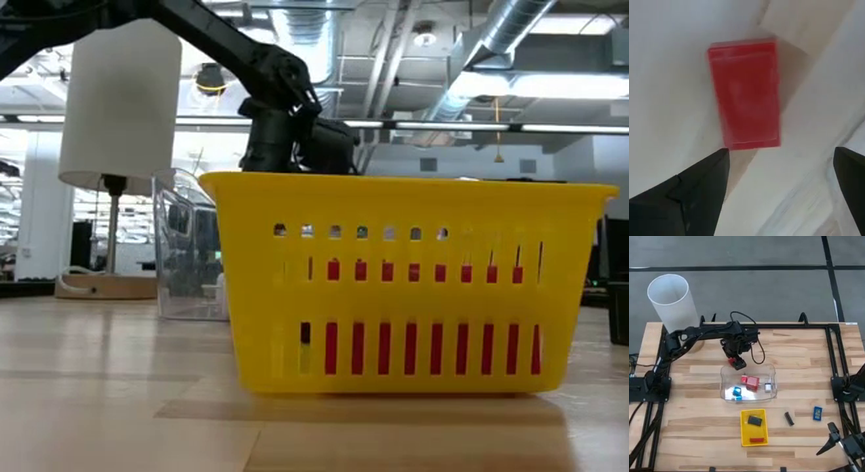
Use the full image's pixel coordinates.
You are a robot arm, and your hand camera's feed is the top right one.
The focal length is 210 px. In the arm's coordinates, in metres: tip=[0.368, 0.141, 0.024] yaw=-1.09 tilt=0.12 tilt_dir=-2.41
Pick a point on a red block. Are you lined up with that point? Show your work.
Red block: pixel (744, 94)
Going straight down, the gripper lands at: (780, 131)
Gap right in the picture ≈ -0.021 m
Gap up in the picture ≈ 0.025 m
Picture right, in the arm's axes = (cos(yaw), sin(yaw)) = (cos(-1.09), sin(-1.09)) = (0.462, -0.887)
Picture up, in the arm's axes = (-sin(yaw), cos(yaw)) = (0.887, 0.462)
Move = gap right * picture right + gap up * picture up = -0.021 * (0.462, -0.887) + 0.025 * (0.887, 0.462) = (0.012, 0.030) m
New position = tip + move = (0.368, 0.141) + (0.012, 0.030) = (0.380, 0.171) m
Distance to move = sqrt(0.012^2 + 0.030^2) = 0.032 m
Lined up (within 0.02 m)? 0.032 >= 0.02, so no
